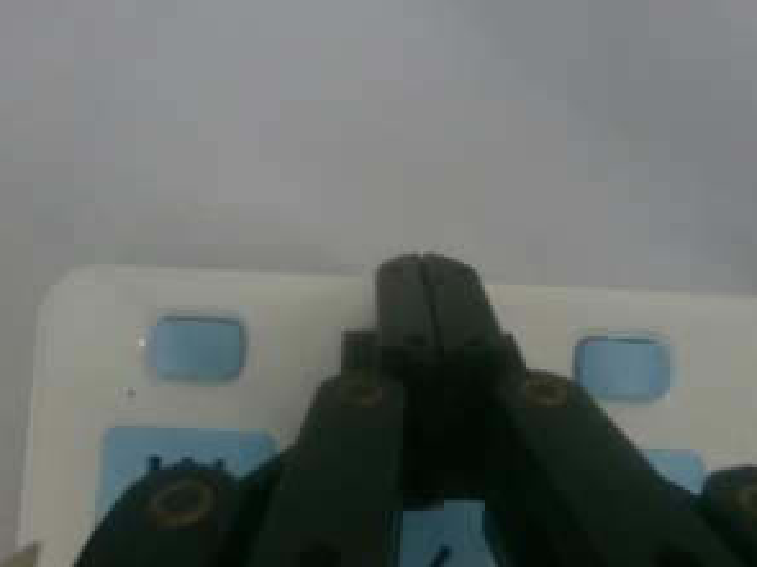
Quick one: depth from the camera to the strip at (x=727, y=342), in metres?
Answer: Roughly 0.112 m
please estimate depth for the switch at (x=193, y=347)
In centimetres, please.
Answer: Roughly 10.8 cm
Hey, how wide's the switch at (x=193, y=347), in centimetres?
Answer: Roughly 1.2 cm
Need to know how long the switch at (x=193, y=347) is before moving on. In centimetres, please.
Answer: Roughly 1.9 cm
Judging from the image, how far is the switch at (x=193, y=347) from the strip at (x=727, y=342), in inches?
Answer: Roughly 4.2 in
